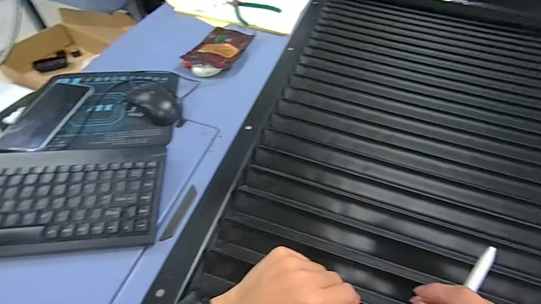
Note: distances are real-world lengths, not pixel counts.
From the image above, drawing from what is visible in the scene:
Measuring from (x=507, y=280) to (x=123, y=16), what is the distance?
1.495 meters

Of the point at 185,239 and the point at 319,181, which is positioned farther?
the point at 319,181

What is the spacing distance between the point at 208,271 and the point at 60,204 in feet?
0.670

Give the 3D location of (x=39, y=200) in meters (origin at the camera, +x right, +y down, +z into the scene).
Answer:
(-0.290, 0.062, 0.351)

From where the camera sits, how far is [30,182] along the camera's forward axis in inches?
14.29

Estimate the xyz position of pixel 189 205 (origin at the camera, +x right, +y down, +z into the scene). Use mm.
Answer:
(-112, 74, 388)

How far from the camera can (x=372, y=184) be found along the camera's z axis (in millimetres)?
441

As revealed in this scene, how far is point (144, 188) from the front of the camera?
1.225ft

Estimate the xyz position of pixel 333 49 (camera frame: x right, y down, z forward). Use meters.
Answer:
(0.155, -0.251, 0.680)

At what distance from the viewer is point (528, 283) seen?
1.161 ft

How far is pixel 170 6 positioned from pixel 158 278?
0.701 m

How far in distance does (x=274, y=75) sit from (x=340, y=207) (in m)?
0.312

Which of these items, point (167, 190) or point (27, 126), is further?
point (27, 126)

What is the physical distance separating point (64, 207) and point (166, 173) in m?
0.126

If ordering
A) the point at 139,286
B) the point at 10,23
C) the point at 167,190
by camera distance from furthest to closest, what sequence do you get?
the point at 10,23
the point at 167,190
the point at 139,286

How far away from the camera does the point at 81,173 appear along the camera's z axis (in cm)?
37.8

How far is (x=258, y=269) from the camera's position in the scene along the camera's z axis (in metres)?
0.279

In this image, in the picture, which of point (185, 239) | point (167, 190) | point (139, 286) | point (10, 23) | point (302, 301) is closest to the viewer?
point (302, 301)

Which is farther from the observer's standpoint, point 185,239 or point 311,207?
point 311,207

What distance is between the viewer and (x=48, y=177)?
369mm

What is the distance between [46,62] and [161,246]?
3.241 feet

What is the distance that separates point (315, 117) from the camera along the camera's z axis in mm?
528

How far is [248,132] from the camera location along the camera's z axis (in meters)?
0.481
